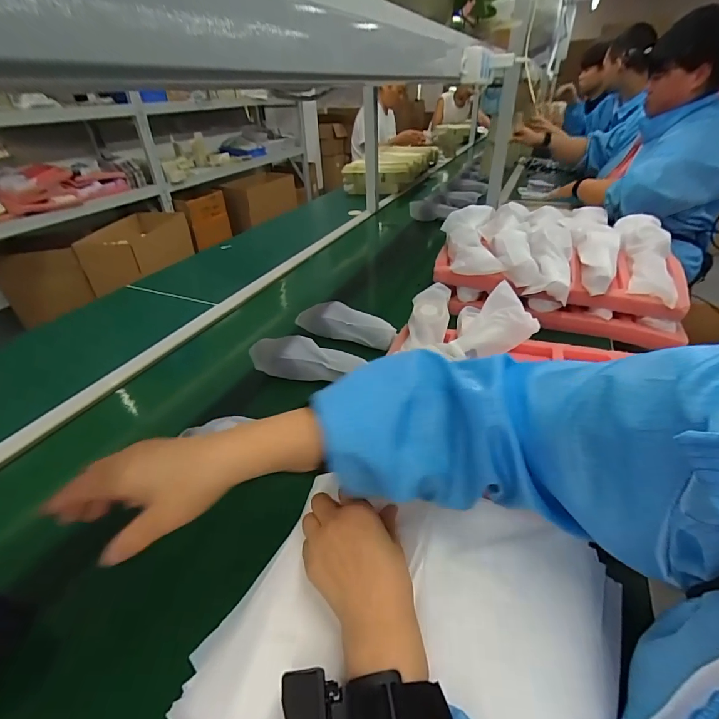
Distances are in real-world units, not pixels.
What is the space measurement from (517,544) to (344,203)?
4.661 feet

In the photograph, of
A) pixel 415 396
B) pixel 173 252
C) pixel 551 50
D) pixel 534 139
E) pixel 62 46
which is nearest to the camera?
pixel 415 396

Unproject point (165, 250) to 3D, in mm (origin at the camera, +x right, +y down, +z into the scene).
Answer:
(-1073, -602, 2108)

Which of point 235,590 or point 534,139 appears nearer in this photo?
point 235,590

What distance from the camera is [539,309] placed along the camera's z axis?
70.9cm

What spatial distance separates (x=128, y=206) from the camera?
2.01 metres

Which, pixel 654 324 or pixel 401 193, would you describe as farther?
pixel 401 193

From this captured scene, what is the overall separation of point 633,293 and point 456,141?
6.910 ft

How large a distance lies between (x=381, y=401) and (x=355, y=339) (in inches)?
14.52

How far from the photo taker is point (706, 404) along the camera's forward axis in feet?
0.64

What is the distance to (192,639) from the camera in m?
0.33

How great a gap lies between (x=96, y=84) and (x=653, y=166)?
126.3 centimetres

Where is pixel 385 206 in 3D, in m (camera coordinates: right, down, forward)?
(0.097, -0.574, 1.427)

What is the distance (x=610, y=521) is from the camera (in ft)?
0.88

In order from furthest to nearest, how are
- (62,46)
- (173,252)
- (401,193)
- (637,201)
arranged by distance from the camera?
(173,252)
(401,193)
(637,201)
(62,46)

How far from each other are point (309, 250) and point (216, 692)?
95.0cm

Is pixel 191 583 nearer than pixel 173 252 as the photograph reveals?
Yes

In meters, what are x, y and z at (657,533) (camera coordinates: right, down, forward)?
(0.187, 0.109, 0.239)

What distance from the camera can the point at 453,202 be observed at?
1.31 metres

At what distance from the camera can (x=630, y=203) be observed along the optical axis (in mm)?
1059

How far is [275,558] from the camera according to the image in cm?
35.1

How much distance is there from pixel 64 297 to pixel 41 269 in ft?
0.52

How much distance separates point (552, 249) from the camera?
2.185 feet
